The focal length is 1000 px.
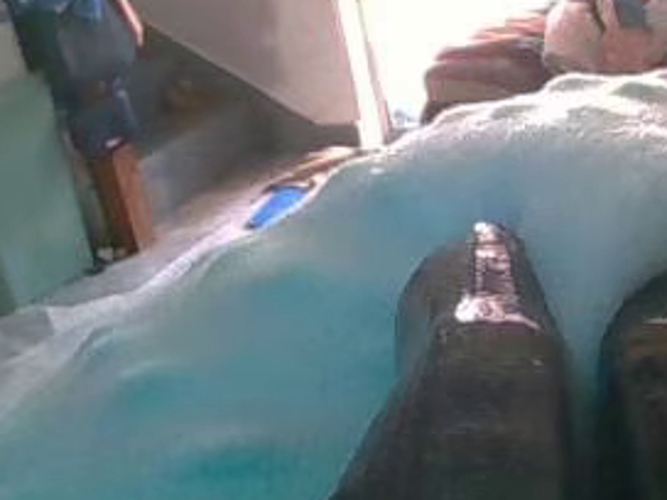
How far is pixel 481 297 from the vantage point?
0.08m

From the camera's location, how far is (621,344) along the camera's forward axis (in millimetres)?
75

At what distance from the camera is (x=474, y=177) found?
0.12 m

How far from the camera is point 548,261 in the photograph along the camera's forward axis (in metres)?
0.10

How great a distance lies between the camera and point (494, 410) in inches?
2.56

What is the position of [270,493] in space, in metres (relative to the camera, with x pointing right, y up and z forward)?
(-0.006, -0.023, 0.096)

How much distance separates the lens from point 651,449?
64 mm

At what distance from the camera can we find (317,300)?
11.9cm

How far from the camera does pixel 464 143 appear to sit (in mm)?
123

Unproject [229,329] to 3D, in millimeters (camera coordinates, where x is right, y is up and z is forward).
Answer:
(-12, -10, 121)

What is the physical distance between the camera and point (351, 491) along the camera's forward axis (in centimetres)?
6.6

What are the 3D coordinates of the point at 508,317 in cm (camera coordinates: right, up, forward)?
(1.4, -0.5, 7.5)

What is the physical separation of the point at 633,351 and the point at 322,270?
2.16 inches
